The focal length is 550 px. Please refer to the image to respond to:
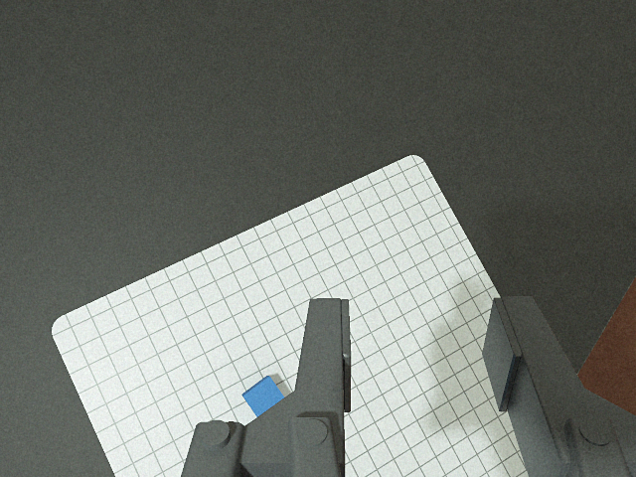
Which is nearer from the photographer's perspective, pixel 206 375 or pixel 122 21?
pixel 206 375

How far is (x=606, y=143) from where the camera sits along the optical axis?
50.0cm

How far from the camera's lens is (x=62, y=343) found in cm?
38.2

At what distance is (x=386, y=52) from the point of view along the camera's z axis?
0.480 meters

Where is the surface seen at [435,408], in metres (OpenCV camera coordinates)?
(0.089, 0.129, 0.418)

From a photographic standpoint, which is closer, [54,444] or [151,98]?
[54,444]

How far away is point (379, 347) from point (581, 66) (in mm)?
327

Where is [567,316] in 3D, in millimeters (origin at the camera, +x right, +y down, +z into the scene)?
(206, 64, 456)

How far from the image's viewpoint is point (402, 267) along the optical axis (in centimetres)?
43.8

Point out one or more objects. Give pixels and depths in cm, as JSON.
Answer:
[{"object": "block", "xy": [262, 396], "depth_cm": 37.6}]

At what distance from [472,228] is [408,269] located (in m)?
0.068

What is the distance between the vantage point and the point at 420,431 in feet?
1.353

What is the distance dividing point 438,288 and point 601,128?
22.3cm

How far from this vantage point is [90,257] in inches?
15.68

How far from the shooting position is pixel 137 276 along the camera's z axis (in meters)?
0.401

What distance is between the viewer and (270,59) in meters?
0.459

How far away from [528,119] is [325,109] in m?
0.183

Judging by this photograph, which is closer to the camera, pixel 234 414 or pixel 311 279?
pixel 234 414
